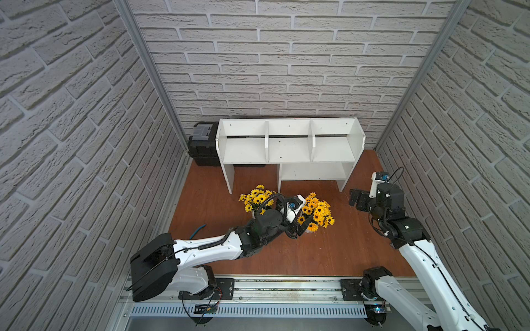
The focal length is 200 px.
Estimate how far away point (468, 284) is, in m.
0.694
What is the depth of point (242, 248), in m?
0.551
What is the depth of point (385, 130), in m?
1.145
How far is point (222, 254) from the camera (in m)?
0.520
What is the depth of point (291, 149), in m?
0.894
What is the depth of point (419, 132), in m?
0.923
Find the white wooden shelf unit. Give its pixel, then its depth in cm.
(304, 148), 89.4 cm
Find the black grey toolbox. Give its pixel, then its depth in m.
(202, 145), 1.026 m
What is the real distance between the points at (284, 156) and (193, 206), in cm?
51.6
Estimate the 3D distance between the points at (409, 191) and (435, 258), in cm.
61.0
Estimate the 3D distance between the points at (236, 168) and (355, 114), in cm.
71.9
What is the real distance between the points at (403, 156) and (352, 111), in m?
0.353
